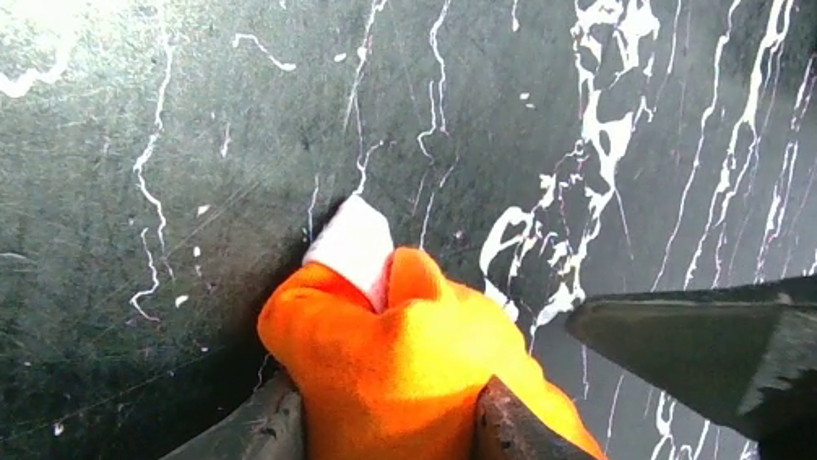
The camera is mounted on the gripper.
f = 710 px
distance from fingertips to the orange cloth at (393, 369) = 3.5 centimeters
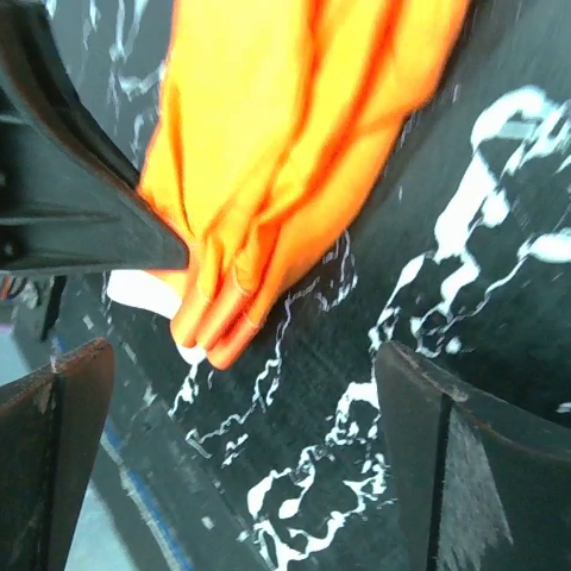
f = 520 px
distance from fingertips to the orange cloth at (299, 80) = 8.3 centimeters
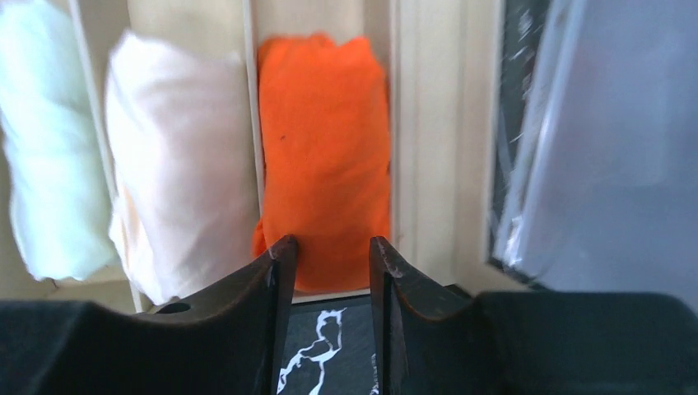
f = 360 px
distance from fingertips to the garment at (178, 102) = 8.6 centimeters
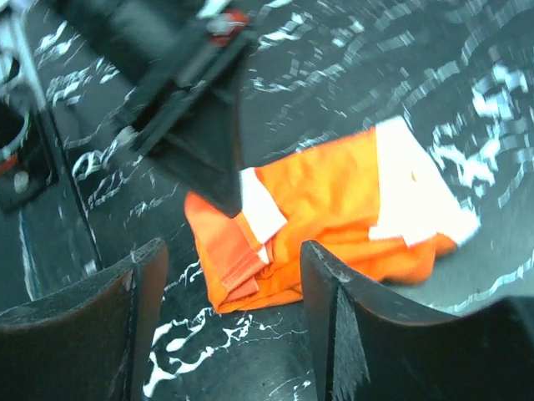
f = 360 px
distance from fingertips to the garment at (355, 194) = 10.8 centimeters
